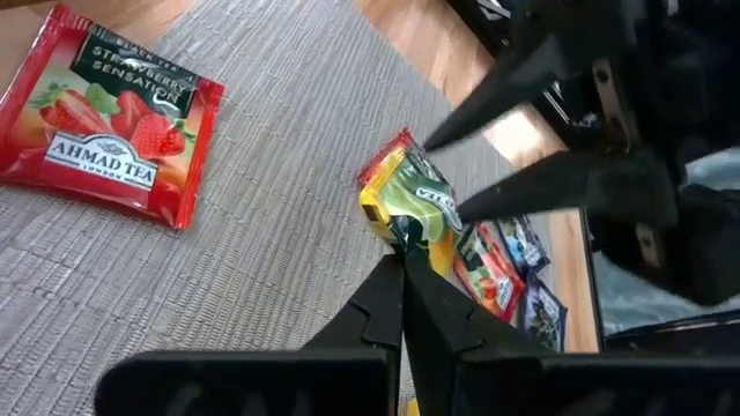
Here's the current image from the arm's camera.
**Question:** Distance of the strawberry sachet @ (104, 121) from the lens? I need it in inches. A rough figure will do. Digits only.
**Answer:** 5

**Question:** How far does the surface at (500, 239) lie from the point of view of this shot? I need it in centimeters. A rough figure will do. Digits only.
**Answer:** 31

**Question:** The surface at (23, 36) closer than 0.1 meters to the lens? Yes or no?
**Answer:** No

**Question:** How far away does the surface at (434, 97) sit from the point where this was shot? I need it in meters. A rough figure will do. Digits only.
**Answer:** 0.33

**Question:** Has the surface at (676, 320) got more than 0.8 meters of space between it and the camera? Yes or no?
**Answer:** Yes

